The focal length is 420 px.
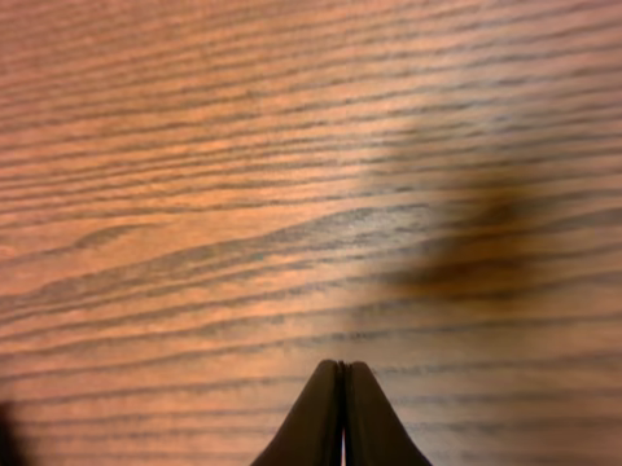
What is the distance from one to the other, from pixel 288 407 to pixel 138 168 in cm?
9.1

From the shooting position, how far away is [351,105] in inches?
4.59

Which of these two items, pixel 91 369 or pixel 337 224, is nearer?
pixel 337 224

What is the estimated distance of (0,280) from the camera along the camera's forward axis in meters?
0.165

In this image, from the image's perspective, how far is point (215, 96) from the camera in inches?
5.08

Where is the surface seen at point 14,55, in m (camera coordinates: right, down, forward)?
(-0.101, -0.061, 0.150)

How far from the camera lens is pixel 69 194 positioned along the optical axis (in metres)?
0.150

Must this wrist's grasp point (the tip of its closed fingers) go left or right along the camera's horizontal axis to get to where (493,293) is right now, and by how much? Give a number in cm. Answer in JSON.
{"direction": "right", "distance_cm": 4.3}

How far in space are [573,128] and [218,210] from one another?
0.102 m

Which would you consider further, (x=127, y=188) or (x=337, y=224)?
(x=127, y=188)

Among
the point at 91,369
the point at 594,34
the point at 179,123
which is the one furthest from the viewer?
the point at 91,369

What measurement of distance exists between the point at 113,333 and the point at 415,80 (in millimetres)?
130

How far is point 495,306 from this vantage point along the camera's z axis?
11.1 centimetres

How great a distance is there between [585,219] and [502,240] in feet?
0.068

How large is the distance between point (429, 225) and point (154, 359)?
10.3 centimetres

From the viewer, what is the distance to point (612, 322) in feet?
0.335

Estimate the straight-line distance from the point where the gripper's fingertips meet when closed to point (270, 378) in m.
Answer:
0.047

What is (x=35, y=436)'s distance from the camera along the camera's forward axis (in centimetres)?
17.0

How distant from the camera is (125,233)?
145 mm

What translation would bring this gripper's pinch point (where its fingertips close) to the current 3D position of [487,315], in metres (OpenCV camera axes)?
(0.042, -0.012, 0.017)

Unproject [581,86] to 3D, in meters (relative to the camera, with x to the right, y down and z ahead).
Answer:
(0.067, -0.036, 0.098)

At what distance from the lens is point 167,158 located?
0.137 meters

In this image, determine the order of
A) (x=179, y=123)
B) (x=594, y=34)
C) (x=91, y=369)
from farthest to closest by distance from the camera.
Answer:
(x=91, y=369)
(x=179, y=123)
(x=594, y=34)

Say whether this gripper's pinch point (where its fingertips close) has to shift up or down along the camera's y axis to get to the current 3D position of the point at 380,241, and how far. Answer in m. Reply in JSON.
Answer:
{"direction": "up", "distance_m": 0.032}

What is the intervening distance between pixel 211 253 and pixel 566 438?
11.6cm

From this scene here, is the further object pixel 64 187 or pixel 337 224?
pixel 64 187

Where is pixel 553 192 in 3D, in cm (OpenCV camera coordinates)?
(6.2, -1.0, 10.3)
